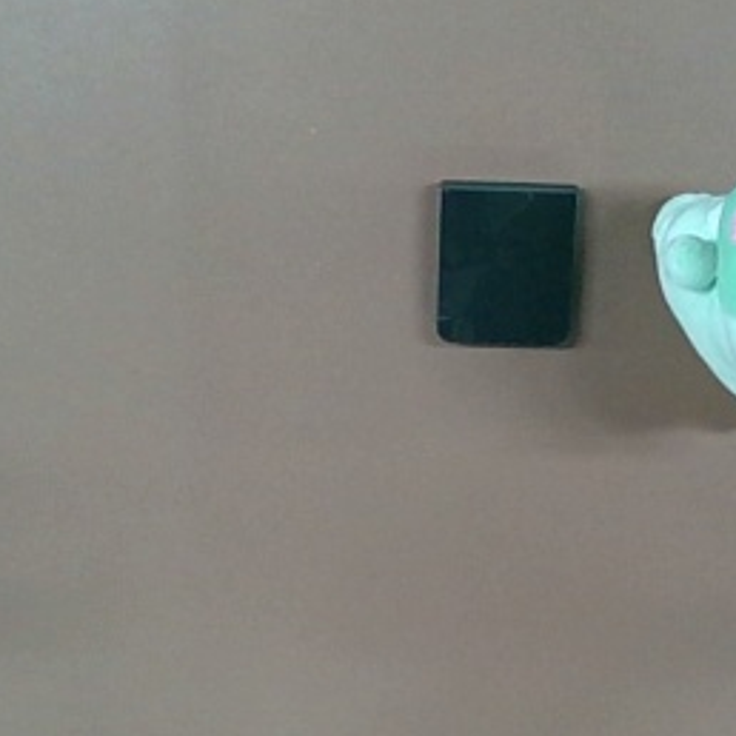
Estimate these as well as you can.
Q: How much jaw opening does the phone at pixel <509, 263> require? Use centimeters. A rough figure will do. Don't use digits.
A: eight centimetres
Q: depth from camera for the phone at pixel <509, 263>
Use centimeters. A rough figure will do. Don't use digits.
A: fifty-eight centimetres
